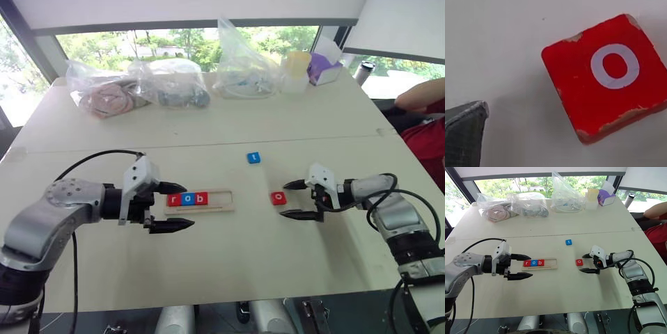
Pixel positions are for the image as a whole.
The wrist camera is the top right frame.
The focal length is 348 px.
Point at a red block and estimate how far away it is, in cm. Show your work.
Location: (609, 76)
Edges: (562, 98), (656, 54)
Apparent size = √((656 - 562)² + (98 - 54)²) = 104 px
Actual size ≈ 3.1 cm
Depth = focal length × actual size / apparent size = 348 × 3.1 / 104 = 10.4 cm
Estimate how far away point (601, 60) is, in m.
0.102
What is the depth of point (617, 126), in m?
0.098
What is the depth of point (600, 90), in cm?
9.8
